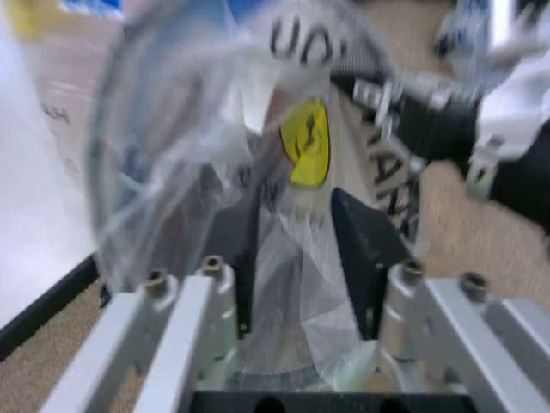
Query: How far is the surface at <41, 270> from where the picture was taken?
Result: about 47 centimeters
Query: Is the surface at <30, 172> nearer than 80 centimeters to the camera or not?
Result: yes
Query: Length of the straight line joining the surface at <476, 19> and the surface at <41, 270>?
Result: about 110 centimeters
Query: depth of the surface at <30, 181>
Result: about 38 centimeters
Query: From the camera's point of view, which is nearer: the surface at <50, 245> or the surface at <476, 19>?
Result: the surface at <50, 245>
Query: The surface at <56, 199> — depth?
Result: about 42 centimeters
